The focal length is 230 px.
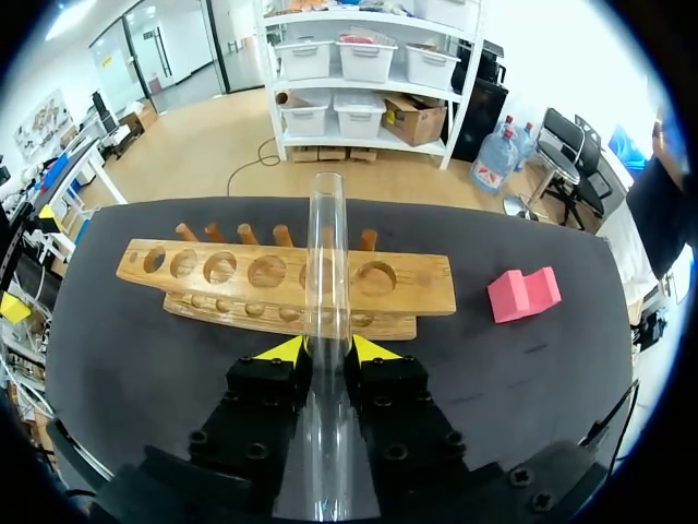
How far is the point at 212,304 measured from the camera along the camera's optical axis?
184mm

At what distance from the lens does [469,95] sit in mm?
921

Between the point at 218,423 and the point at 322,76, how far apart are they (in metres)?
1.382

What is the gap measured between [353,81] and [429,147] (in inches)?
26.28

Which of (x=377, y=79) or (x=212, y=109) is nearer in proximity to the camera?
(x=377, y=79)

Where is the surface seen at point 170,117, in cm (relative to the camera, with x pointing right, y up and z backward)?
(-244.7, 203.9, -232.7)

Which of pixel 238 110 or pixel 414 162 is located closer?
pixel 414 162

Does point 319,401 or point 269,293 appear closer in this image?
point 319,401

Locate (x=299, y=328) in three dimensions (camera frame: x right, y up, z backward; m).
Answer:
(-0.028, -0.060, -0.177)

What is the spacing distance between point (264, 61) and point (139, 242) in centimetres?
126.7

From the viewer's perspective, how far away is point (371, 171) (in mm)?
1424

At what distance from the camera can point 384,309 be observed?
0.111 metres

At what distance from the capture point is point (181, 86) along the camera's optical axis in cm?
241.0

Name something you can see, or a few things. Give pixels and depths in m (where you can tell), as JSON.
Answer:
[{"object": "wooden rack", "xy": [219, 268], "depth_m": 0.132}, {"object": "clear glass test tube", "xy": [328, 251]}, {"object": "pink block", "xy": [524, 296], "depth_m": 0.158}]

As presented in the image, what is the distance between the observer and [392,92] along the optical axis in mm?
1206

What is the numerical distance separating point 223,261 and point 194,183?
5.740 feet

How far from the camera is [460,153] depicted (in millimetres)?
1449

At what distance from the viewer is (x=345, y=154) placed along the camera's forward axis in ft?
4.794
